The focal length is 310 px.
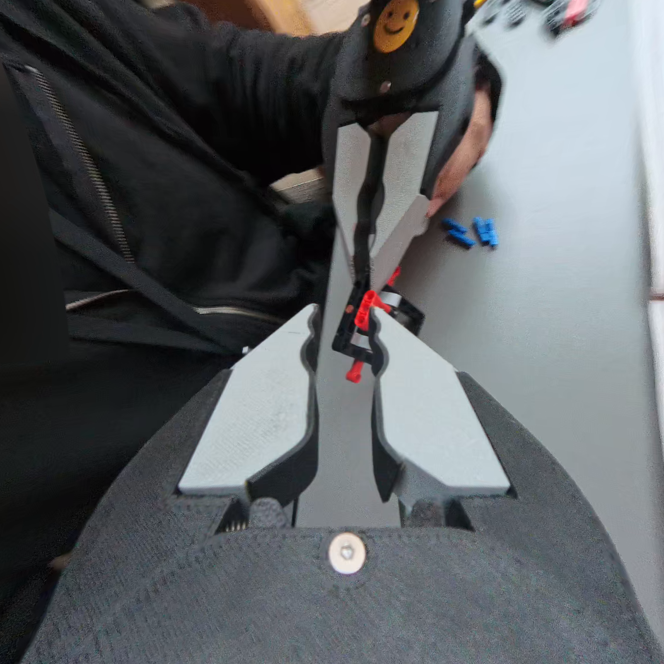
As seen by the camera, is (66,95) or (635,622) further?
(66,95)

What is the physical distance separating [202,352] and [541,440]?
0.895 ft

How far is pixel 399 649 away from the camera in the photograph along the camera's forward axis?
3.9cm

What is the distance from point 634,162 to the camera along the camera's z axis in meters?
0.206

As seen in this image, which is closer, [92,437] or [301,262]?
[92,437]

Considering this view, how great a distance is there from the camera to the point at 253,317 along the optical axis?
308mm

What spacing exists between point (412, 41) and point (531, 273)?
0.163 m

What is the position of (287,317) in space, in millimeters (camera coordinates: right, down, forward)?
(-47, -15, 341)

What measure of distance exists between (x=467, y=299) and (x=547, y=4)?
25.5 centimetres

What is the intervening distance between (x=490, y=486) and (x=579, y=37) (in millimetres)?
358

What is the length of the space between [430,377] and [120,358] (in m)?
0.239

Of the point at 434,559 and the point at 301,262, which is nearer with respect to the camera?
the point at 434,559

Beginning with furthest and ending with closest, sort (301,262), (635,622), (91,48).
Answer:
(301,262), (91,48), (635,622)

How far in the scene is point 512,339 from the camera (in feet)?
0.729

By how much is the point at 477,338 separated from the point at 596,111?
0.613ft

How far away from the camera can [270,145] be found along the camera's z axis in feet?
1.161

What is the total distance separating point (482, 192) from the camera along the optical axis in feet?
0.845

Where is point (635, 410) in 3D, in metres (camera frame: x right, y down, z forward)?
(0.183, 0.048, 0.179)

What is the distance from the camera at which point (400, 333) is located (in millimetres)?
112

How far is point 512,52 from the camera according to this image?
0.885ft

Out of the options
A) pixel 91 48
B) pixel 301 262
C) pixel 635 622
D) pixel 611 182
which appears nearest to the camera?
pixel 635 622

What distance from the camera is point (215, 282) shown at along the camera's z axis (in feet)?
1.017

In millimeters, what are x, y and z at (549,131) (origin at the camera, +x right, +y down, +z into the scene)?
(171, -157, 240)
